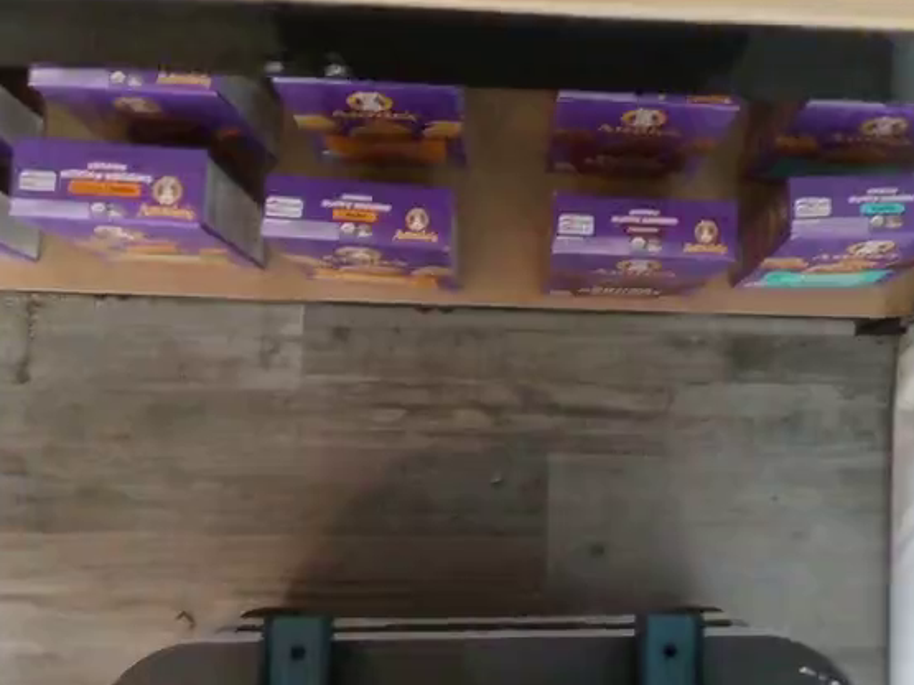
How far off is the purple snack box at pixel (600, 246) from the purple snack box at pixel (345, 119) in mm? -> 246
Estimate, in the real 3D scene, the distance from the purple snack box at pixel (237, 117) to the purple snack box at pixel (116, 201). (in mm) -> 129
